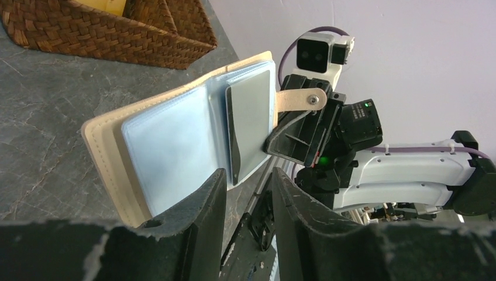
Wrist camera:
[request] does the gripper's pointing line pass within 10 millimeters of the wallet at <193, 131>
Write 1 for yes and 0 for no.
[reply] 0
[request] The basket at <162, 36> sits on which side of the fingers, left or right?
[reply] left
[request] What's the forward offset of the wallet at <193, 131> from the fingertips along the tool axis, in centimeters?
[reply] 2.4 centimeters
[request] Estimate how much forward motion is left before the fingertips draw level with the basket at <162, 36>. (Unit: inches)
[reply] 8.7 inches
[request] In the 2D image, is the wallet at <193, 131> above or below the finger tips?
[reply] above
